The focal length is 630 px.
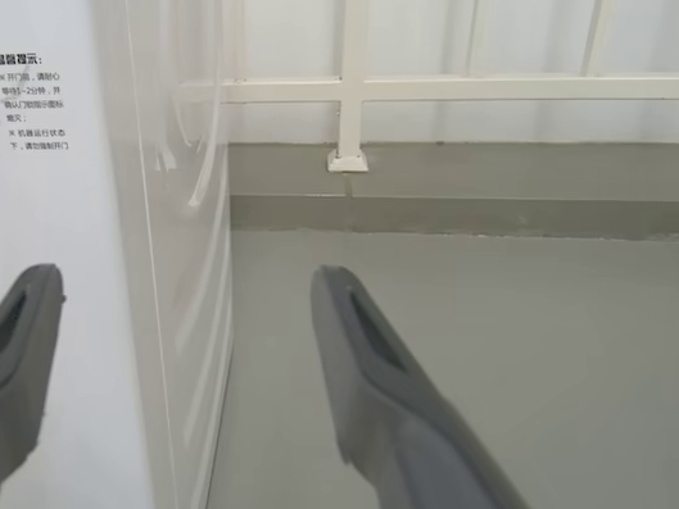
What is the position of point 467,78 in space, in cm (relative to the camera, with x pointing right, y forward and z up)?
(22.6, 124.6, 32.6)

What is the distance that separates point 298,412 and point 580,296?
19.93 inches

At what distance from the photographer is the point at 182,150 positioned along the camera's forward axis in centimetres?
45.6

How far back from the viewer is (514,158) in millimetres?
1357

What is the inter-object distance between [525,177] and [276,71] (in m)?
0.506

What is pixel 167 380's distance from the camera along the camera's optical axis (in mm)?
413

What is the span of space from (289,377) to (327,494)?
7.30 inches

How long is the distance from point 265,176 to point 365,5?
1.152 ft

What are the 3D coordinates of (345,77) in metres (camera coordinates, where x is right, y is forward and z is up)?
(0.008, 1.211, 0.333)

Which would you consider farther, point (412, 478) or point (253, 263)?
point (253, 263)

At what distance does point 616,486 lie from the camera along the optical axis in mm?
746

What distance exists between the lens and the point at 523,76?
4.154 feet

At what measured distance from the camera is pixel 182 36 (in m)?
0.443

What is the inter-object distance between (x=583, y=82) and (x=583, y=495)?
780 mm

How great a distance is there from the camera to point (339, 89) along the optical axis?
122.1 cm

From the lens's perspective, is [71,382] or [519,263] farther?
[519,263]

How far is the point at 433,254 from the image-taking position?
116.0 cm

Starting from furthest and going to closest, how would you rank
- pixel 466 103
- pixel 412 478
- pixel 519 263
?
1. pixel 466 103
2. pixel 519 263
3. pixel 412 478

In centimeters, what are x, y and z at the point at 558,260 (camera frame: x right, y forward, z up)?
(34.5, 115.9, -0.8)

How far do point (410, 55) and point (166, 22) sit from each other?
97.8 cm

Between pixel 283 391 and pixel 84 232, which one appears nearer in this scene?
pixel 84 232

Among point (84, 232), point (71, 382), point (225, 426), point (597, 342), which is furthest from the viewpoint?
point (597, 342)

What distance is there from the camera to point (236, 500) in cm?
66.2
